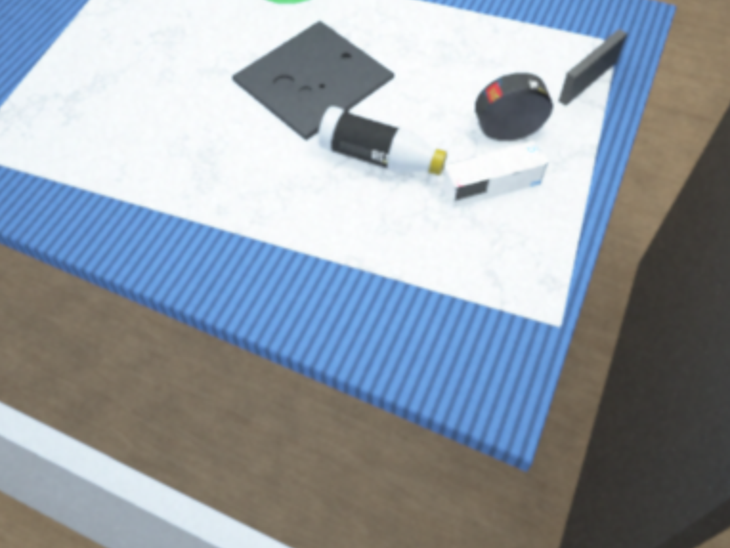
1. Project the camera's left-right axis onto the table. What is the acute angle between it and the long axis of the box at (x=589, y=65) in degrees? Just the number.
45
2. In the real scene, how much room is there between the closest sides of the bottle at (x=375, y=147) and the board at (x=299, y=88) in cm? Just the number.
0.9
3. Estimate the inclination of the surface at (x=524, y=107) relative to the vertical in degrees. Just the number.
0
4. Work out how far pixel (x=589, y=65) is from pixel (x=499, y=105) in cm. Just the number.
14.2
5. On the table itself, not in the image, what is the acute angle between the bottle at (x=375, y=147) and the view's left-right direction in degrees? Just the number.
22
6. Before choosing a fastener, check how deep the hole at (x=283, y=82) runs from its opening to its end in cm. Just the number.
0.4
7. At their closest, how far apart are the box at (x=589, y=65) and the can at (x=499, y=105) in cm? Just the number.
3.8
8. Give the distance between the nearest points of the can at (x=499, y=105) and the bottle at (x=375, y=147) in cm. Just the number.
5.0
